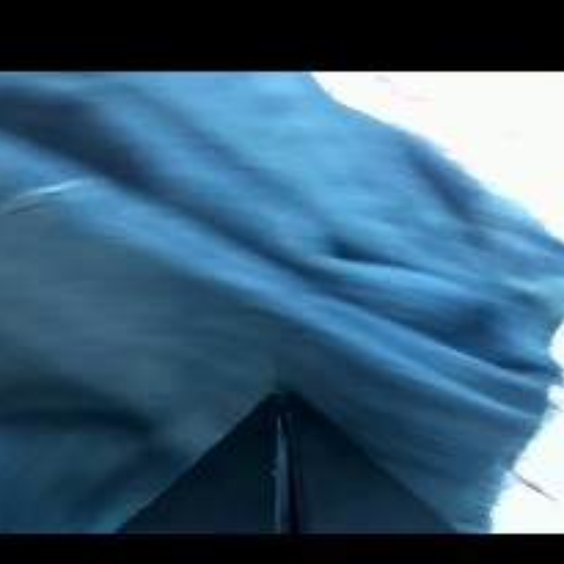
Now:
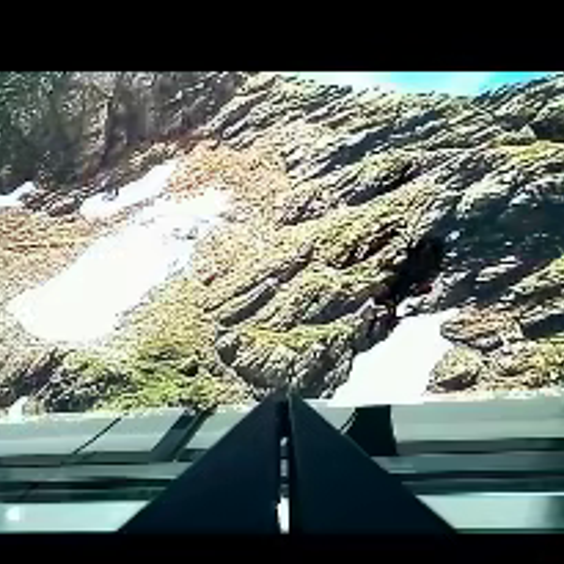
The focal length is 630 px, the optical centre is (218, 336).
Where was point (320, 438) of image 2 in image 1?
on the gripper
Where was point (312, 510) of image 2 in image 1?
on the gripper
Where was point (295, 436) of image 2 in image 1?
on the gripper
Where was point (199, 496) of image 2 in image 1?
on the gripper
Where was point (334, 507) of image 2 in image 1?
on the gripper
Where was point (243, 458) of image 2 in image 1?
on the gripper
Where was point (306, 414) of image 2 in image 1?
on the gripper
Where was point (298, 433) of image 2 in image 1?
on the gripper
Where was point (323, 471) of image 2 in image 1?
on the gripper
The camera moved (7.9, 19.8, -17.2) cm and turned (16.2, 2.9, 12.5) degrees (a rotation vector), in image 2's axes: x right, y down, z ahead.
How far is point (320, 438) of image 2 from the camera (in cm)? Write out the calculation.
In image 1: it moves with the camera, so can't triangulate
Depth by eye ≈ 13.5 cm
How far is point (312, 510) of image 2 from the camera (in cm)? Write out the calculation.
In image 1: it moves with the camera, so can't triangulate
Depth by eye ≈ 11.6 cm
